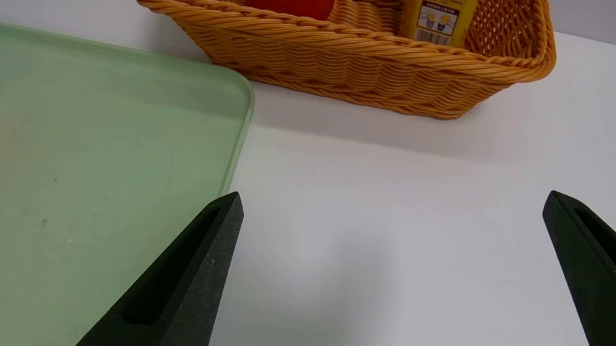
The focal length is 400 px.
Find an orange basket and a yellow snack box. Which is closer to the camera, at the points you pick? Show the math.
Orange basket: pixel (339, 58), depth ≈ 28.4 cm
Yellow snack box: pixel (436, 19), depth ≈ 32.8 cm
Depths: 28.4 < 32.8
Closer: orange basket
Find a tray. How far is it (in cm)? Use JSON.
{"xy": [107, 125], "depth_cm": 29.1}
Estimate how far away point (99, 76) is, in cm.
31.1
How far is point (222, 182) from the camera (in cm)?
28.3
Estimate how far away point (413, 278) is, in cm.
27.4
